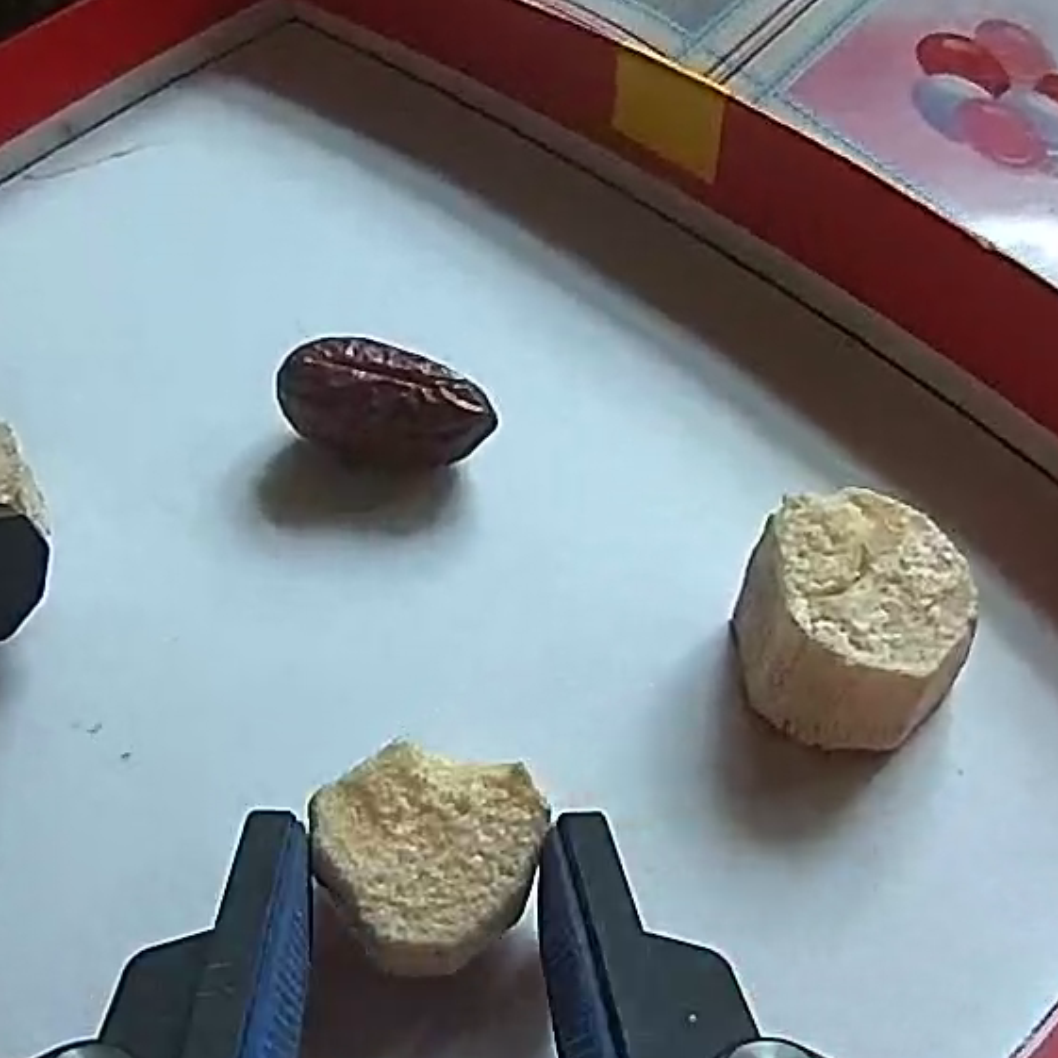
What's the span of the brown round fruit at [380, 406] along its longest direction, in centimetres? 3.2 centimetres.
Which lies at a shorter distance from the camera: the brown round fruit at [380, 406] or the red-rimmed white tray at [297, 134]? The brown round fruit.
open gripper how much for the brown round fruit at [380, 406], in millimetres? 17 millimetres.
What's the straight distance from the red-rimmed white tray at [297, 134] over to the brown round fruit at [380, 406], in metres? 0.100 metres.
